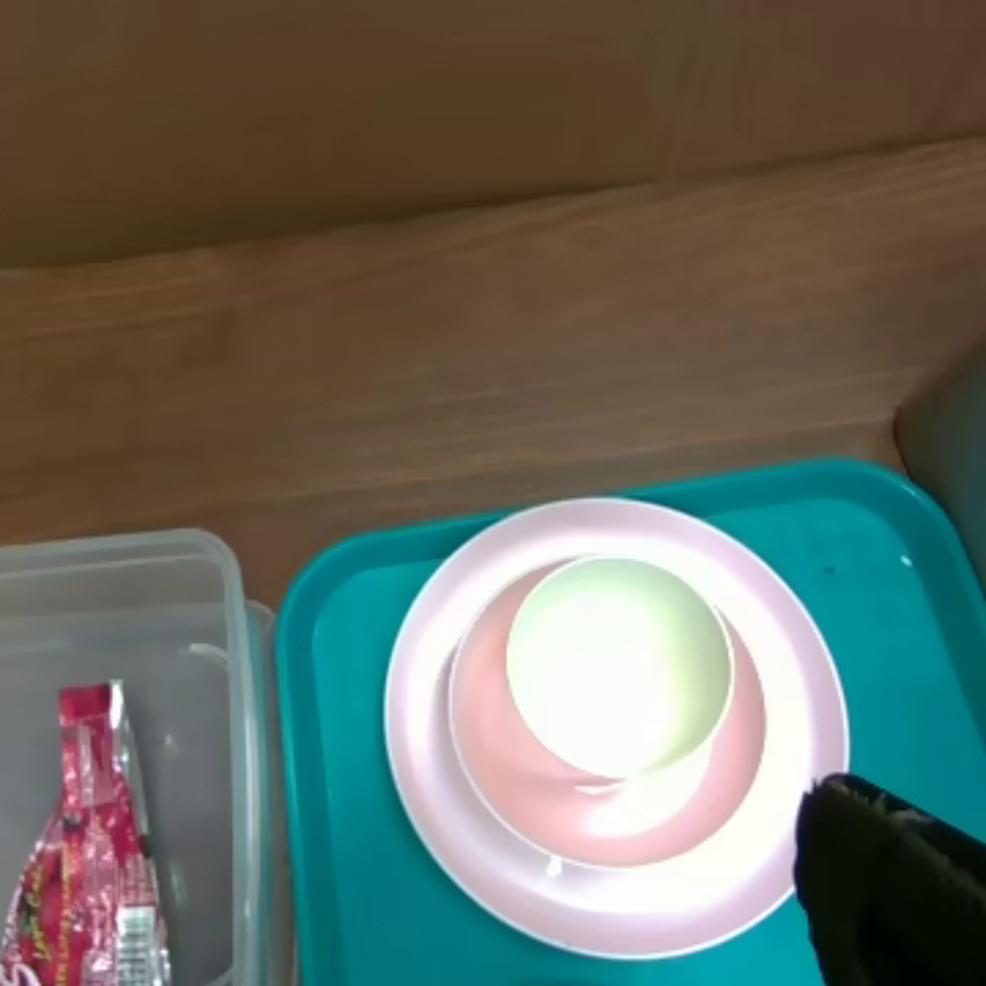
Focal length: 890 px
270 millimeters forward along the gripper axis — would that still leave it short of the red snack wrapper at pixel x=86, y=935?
nope
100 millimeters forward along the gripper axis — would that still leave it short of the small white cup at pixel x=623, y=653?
yep
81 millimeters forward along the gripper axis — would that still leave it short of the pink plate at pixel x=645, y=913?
yep
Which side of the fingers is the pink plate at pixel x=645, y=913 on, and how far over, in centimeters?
10.4 centimeters right.
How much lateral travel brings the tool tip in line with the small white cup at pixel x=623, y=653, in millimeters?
For the small white cup at pixel x=623, y=653: 84 millimeters right.
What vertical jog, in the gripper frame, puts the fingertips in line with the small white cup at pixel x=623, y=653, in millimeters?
The gripper's vertical error to the small white cup at pixel x=623, y=653, expressed in its own frame, is 109 millimeters down.
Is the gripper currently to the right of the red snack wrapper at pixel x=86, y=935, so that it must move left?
yep
